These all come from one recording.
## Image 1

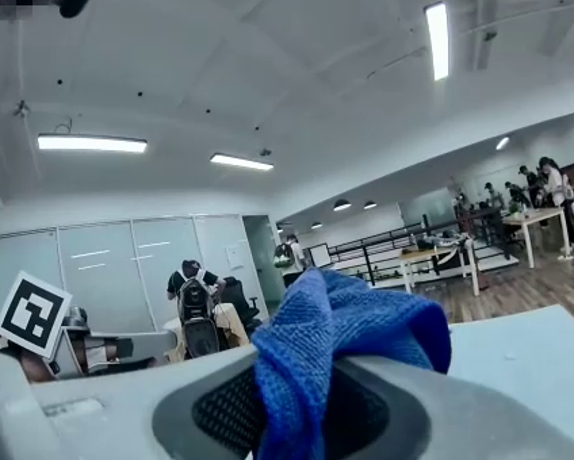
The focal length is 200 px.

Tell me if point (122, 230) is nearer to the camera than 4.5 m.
yes
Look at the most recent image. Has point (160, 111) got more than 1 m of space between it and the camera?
yes
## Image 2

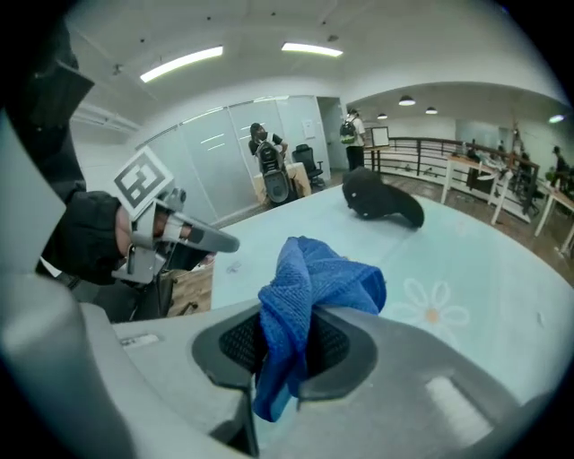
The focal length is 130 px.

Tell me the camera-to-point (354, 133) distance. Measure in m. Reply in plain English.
About 2.15 m.
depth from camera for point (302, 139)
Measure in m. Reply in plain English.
Maybe 2.95 m.
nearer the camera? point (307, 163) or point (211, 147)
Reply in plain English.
That's point (211, 147).
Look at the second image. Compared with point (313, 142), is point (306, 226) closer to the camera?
yes
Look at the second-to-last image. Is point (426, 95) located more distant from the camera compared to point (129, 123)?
yes
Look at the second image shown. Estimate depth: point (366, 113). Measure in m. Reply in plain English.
I'd say 4.17 m.
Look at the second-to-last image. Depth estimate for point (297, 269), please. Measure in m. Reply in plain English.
Approximately 3.42 m.
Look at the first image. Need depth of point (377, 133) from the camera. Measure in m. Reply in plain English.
The depth is 3.51 m.
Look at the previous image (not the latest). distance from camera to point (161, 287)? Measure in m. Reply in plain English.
Maybe 2.80 m.
